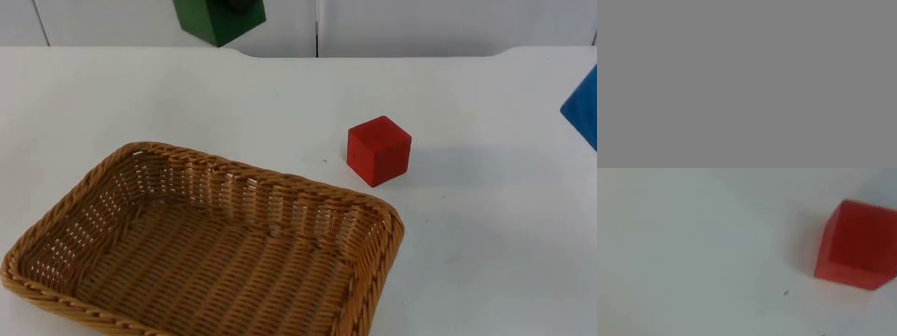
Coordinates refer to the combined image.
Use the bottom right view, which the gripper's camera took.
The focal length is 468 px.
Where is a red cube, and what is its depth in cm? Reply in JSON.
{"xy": [861, 246], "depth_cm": 32.6}
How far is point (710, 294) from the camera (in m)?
0.37
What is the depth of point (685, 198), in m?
0.39
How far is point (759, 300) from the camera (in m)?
0.37
